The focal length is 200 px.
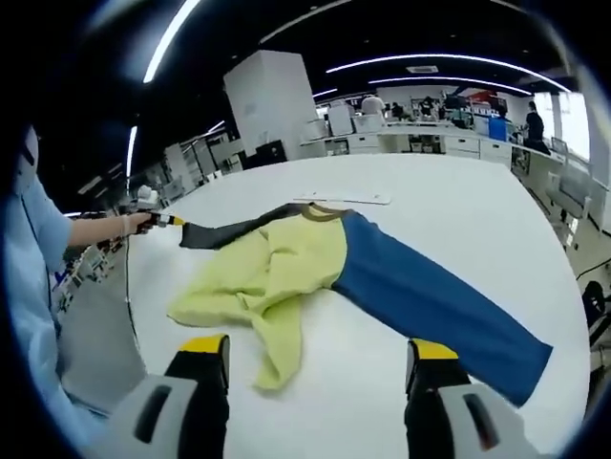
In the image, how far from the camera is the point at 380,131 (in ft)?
6.82

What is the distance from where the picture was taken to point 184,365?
6.5 centimetres

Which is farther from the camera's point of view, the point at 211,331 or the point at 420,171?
the point at 420,171

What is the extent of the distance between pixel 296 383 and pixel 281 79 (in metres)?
3.61

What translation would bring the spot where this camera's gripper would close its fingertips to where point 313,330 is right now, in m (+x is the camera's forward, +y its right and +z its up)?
(0.105, -0.013, -0.050)

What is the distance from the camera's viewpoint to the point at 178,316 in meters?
0.29

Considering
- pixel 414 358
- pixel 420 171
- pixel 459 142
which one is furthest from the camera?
pixel 459 142

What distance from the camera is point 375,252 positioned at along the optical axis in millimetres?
320

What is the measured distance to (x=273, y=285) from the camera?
0.959 ft

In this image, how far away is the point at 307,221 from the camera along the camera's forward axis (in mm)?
461

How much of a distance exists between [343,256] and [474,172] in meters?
0.63

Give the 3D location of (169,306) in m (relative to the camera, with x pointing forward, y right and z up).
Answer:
(0.324, -0.303, -0.128)

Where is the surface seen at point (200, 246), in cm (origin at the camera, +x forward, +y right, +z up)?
(51.4, -32.9, -0.4)

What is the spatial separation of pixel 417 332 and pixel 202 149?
21.458 feet

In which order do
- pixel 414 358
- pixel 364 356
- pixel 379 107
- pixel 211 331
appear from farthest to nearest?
1. pixel 379 107
2. pixel 211 331
3. pixel 364 356
4. pixel 414 358

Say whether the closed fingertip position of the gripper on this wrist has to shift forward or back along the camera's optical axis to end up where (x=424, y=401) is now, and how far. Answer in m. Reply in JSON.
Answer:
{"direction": "back", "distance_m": 0.078}

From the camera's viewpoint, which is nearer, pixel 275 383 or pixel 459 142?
pixel 275 383

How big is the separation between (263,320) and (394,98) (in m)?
6.67

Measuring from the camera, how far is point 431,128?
2.12 metres

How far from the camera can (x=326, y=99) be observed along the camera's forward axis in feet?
15.89

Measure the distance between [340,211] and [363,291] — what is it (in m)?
0.24

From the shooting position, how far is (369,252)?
322mm

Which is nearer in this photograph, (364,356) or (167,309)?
(364,356)

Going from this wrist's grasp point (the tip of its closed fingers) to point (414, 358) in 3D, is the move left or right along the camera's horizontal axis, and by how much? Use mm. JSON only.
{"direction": "right", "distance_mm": 35}

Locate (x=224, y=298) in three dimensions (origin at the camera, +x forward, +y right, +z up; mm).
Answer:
(307, -152, -91)

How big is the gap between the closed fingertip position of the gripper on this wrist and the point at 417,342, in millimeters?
59

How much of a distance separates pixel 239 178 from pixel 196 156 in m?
5.05
